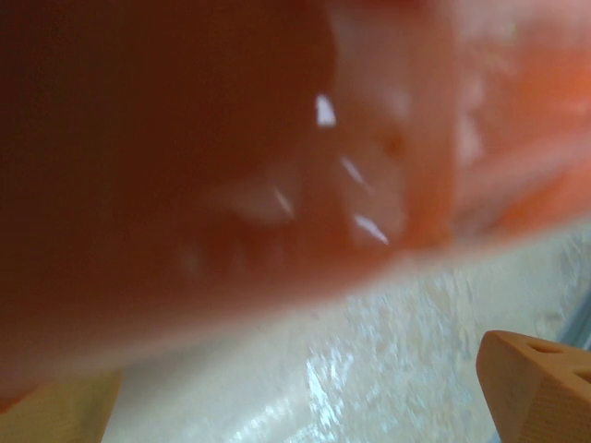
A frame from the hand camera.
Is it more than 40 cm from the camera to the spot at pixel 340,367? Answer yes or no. no
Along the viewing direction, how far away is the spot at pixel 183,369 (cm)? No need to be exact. around 15 cm
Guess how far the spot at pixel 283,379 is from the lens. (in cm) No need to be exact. around 17 cm
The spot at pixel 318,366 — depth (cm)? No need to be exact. around 18 cm
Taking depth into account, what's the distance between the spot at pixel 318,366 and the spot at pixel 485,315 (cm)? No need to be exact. around 15 cm
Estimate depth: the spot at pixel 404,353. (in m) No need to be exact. around 0.21 m
